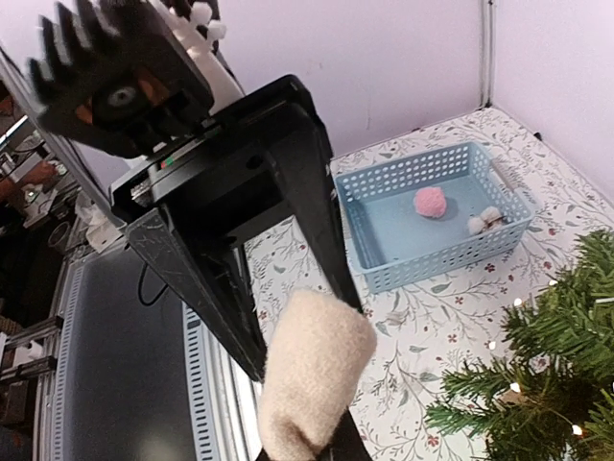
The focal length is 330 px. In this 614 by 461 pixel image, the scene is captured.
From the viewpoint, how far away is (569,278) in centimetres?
16.9

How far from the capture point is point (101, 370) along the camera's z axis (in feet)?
1.71

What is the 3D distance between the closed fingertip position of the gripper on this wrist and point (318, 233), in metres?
0.06

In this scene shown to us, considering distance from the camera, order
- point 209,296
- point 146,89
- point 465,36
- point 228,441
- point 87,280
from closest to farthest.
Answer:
point 146,89
point 209,296
point 228,441
point 465,36
point 87,280

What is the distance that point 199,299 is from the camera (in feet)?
0.41

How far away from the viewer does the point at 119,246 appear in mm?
749

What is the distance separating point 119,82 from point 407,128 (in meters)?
0.82

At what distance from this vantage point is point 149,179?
0.426 ft

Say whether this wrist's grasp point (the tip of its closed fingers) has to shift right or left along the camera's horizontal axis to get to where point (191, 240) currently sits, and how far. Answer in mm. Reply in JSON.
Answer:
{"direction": "left", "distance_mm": 50}

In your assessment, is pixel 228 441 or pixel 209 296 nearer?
pixel 209 296

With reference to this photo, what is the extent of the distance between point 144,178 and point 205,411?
1.426 ft

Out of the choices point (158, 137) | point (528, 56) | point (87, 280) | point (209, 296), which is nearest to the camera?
point (158, 137)

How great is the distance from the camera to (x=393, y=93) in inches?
28.13

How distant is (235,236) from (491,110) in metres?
0.81

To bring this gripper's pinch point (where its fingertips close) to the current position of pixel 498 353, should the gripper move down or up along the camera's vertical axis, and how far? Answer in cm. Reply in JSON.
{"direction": "down", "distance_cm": 12.1}

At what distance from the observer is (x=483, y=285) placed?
17.76 inches

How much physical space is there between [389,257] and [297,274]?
0.16 m

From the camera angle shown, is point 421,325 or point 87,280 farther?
point 87,280

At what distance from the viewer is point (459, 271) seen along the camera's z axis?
480 millimetres

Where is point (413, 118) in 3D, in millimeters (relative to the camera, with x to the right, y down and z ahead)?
(270, -282, 776)

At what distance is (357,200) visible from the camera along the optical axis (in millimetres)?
610

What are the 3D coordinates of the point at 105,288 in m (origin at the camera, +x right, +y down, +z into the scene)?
(-0.485, 0.142, 0.667)

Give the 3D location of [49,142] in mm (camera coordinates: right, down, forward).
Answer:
(-554, -184, 529)

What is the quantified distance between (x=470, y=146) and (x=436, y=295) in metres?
0.29

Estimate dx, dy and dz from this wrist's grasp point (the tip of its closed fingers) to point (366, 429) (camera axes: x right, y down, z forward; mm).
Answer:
(75, 209, 274)

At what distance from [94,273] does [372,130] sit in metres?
0.80

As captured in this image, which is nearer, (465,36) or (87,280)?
(465,36)
